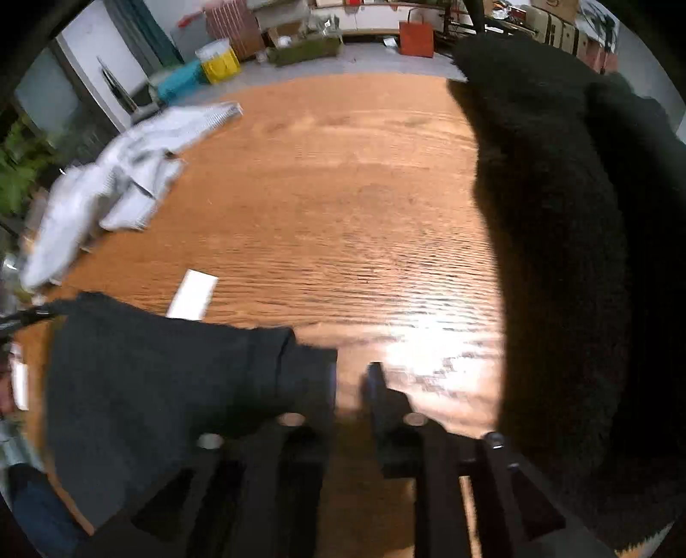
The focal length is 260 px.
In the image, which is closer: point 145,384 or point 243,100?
point 145,384

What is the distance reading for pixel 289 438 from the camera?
0.230 ft

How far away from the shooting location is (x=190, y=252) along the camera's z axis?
19.6cm

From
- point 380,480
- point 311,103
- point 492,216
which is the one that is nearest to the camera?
point 380,480

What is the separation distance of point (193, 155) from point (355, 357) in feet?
0.99

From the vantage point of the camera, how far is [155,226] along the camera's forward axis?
218 mm

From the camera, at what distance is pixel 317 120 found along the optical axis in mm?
237

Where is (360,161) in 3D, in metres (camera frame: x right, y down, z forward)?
(0.015, -0.116, 0.203)

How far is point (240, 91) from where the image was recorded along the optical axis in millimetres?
313

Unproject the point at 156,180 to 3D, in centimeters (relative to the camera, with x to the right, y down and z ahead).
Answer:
(-21.2, -13.3, 22.5)

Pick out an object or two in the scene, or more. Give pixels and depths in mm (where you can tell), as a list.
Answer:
- small white slip (193,296): 180 mm
- large black fuzzy garment (579,258)

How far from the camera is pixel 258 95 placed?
11.45 inches

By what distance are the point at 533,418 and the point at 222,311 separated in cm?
21.6

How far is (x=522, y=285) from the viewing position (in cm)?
14.8

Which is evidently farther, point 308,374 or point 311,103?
point 311,103

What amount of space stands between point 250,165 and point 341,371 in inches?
8.12

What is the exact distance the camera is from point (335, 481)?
0.411ft

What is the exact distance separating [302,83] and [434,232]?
31.1 cm
